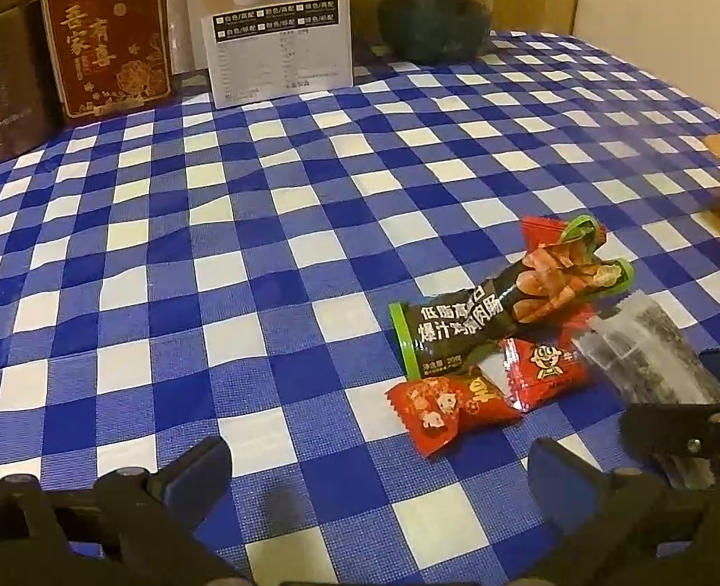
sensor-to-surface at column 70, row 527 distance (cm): 7.9
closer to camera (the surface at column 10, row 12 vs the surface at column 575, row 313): surface at column 575, row 313
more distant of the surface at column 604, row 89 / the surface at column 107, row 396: surface at column 604, row 89
